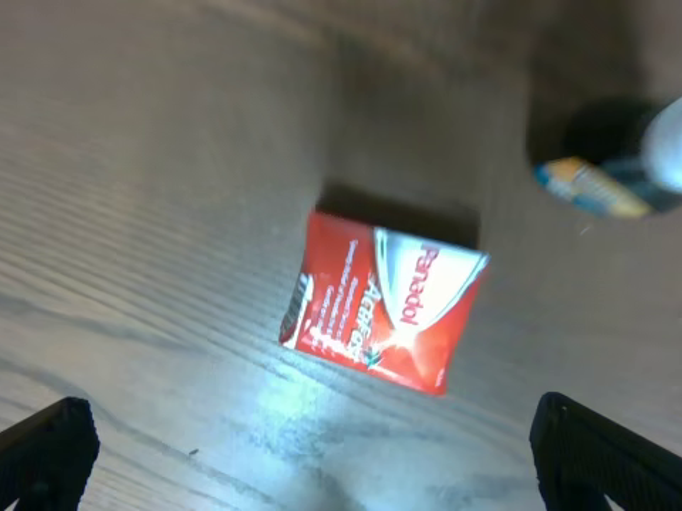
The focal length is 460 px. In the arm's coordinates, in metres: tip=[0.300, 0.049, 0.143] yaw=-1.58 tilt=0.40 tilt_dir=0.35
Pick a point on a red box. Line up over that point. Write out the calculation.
Red box: pixel (385, 291)
Where the gripper would land: (338, 306)
Error right in the picture ≈ 0.022 m
Error up in the picture ≈ 0.008 m
Picture right, in the arm's axes = (cos(yaw), sin(yaw)) = (cos(-1.58), sin(-1.58)) = (-0.009, -1.000)
Picture up, in the arm's axes = (-sin(yaw), cos(yaw)) = (1.000, -0.009)
Move = error right * picture right + error up * picture up = 0.022 * (-0.009, -1.000) + 0.008 * (1.000, -0.009) = (0.008, -0.022) m
Goal = tip + move = (0.300, 0.049) + (0.008, -0.022) = (0.308, 0.027) m
Length of the move = sqrt(0.008^2 + (-0.022)^2) = 0.023 m
Lined up to begin with (within 0.02 m)? 0.023 >= 0.02, so no
